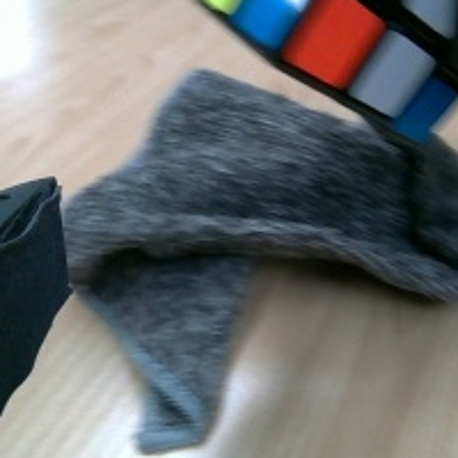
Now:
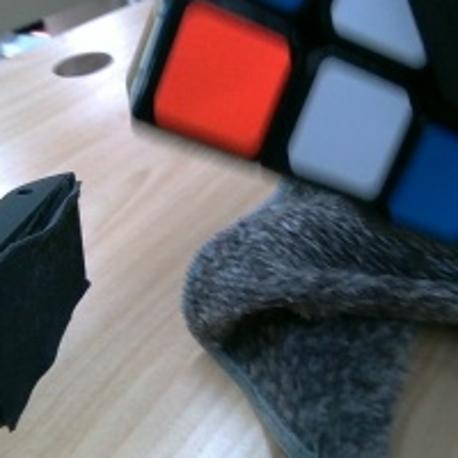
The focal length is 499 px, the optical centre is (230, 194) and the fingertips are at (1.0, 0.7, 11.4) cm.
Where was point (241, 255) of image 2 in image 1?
[102, 204]
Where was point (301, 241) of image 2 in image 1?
[155, 191]
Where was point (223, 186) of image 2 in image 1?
[100, 152]
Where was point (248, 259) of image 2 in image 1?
[107, 208]
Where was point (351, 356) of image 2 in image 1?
[195, 286]
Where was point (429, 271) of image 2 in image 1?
[260, 213]
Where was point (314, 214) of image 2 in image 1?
[169, 168]
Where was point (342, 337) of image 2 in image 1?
[187, 272]
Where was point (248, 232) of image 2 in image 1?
[110, 185]
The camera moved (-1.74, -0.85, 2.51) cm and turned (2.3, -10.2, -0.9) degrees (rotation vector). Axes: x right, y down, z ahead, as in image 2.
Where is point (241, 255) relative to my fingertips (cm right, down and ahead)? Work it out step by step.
Match in image 1: (102, 204)
Lens distortion: small
With the camera's turn undone = (102, 204) rotated by (-2.3, 10.2, 0.9) degrees = (193, 222)
Parallax in x = 193 - 241 = -48 px
Pixels from centre = 193 - 230 = -37 px
Depth = (focal length * move right - pixels from centre * move ahead) / parallax = (499 * (-1.74) - (-37) * 2.51) / (-48) = (-868.26 - (-92.87)) / (-48) = -775.39 / (-48) = 16.2 cm
Right of the camera = (x - centre x) * depth / focal length = (241 - 230) * 16.2 / 499 = 0.4 cm
Down from the camera = (y - centre y) * depth / focal length = (255 - 194) * 16.2 / 499 = 2.0 cm
From the fingertips = (right, down, depth) - fingertips = (0.4, 2.0, 16.2) - (1.0, 0.7, 11.4) = (-0.6, 1.3, 4.8) cm
Between the fingers? no
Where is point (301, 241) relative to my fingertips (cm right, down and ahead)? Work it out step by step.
Match in image 1: (155, 191)
Lens distortion: small
With the camera's turn undone = (155, 191) rotated by (-2.3, 10.2, 0.9) degrees = (244, 211)
Parallax in x = 244 - 301 = -57 px
Pixels from centre = 244 - 230 = 14 px
Depth = (focal length * move right - pixels from centre * move ahead) / parallax = (499 * (-1.74) - 14 * 2.51) / (-57) = (-868.26 - 35.14) / (-57) = -903.4 / (-57) = 15.8 cm
Right of the camera = (x - centre x) * depth / focal length = (301 - 230) * 15.8 / 499 = 2.2 cm
Down from the camera = (y - centre y) * depth / focal length = (241 - 194) * 15.8 / 499 = 1.5 cm
From the fingertips = (right, down, depth) - fingertips = (2.2, 1.5, 15.8) - (1.0, 0.7, 11.4) = (1.2, 0.8, 4.4) cm
Between the fingers? no
